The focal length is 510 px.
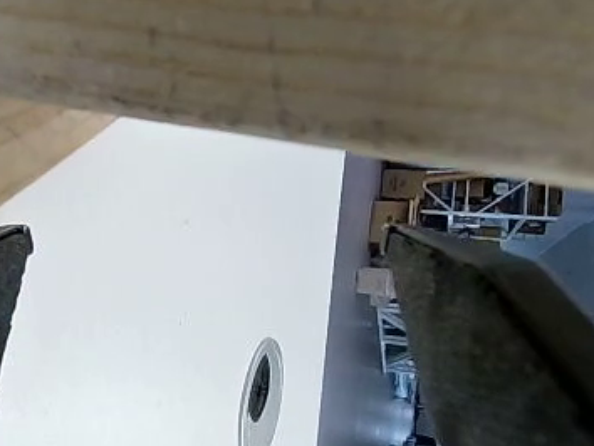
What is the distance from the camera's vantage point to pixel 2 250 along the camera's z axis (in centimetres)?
8.1

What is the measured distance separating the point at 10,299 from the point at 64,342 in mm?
34

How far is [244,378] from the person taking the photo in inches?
9.18

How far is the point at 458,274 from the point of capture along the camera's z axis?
7.6 cm

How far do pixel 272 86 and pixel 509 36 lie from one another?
21mm

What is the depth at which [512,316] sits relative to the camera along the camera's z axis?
66 millimetres

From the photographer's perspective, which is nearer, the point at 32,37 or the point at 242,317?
the point at 32,37

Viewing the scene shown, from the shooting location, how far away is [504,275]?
0.071 m

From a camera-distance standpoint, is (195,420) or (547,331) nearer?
(547,331)

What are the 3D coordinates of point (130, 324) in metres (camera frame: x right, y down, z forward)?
(-0.049, 0.030, 0.144)

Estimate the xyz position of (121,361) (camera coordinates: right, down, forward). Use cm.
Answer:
(-5.0, 4.0, 14.1)

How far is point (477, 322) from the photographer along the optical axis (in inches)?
2.84

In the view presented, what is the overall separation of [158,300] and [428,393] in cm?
9.7

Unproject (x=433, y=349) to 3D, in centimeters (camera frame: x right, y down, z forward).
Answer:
(2.1, 2.0, 8.4)

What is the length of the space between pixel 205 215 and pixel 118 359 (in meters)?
0.065

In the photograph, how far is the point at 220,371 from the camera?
20.8 cm

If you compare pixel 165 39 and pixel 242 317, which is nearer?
pixel 165 39

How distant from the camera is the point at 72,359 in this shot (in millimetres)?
121

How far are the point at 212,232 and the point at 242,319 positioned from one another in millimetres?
53

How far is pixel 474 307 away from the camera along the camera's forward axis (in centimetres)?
7.3
